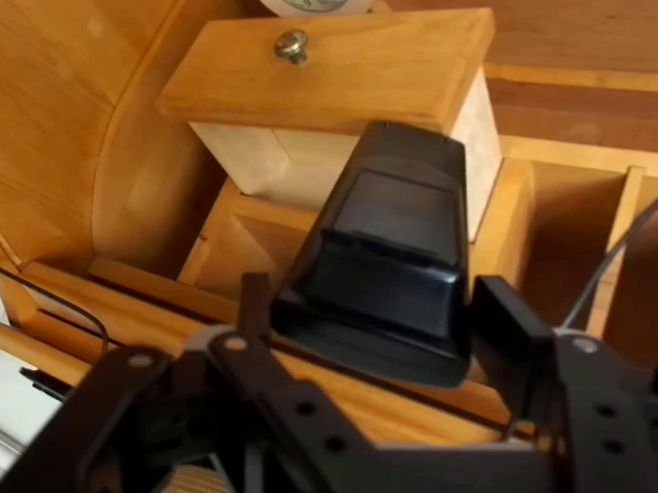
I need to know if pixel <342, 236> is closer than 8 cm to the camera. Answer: No.
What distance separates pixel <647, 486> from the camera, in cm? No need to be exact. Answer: Around 8 cm.
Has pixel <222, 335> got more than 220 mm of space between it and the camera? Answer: No.
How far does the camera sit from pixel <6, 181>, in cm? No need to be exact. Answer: Around 42 cm.
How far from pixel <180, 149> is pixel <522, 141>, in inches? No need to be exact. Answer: Around 12 in.
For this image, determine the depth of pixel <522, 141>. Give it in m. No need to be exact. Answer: Around 0.43 m.
